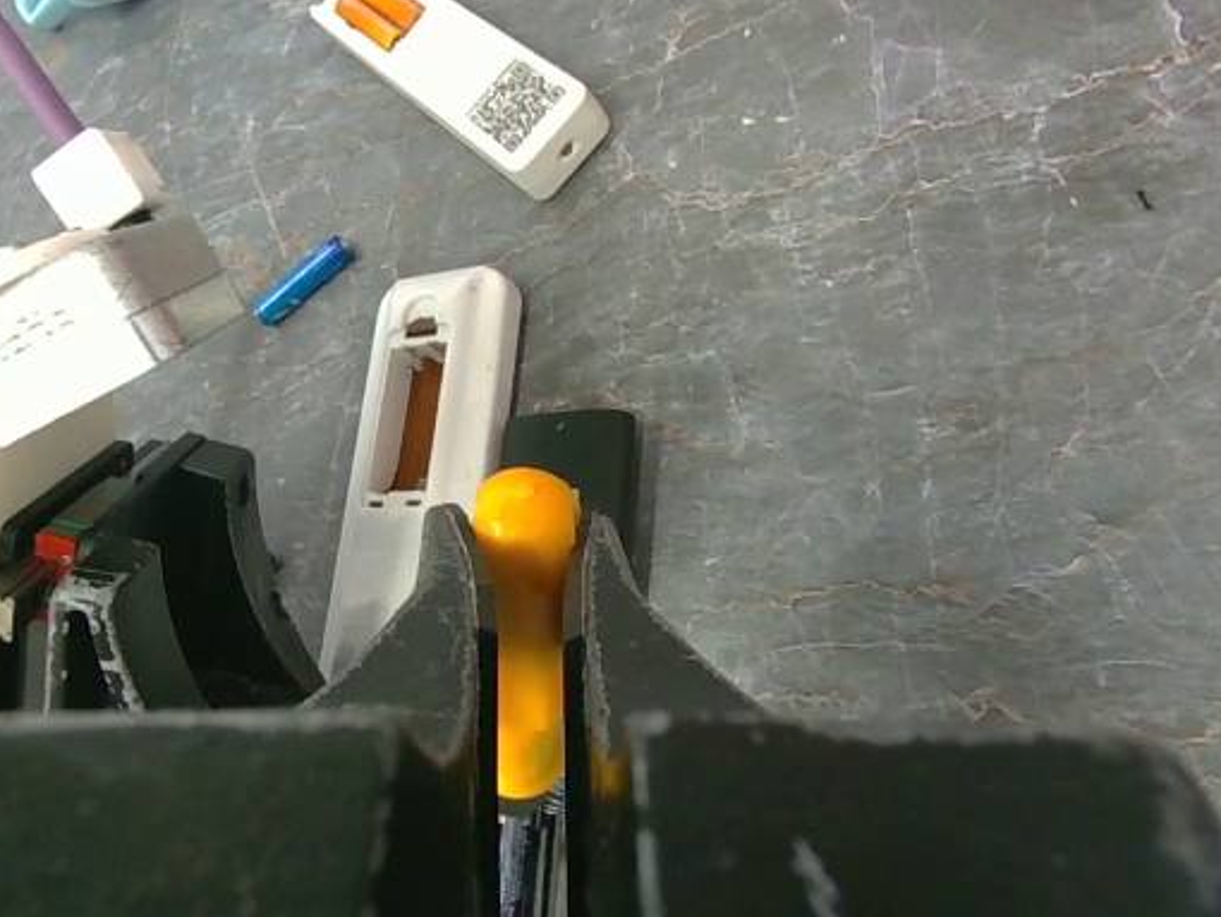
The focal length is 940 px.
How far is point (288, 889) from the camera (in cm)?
4.3
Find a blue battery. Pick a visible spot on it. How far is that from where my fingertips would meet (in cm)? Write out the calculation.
Where the fingertips would meet: at (534, 537), depth ≈ 14.9 cm
Blue battery: at (310, 276), depth ≈ 33.5 cm
Forward = object depth − fingertip depth = 33.5 − 14.9 = 18.6 cm
Right of the fingertips ≈ -8.3 cm
Down from the fingertips ≈ -7.1 cm
Distance = √(forward² + right² + down²) = √(18.6² + (-8.3)² + (-7.1)²) = 21.6 cm
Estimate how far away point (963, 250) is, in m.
0.23
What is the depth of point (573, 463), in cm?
24.8
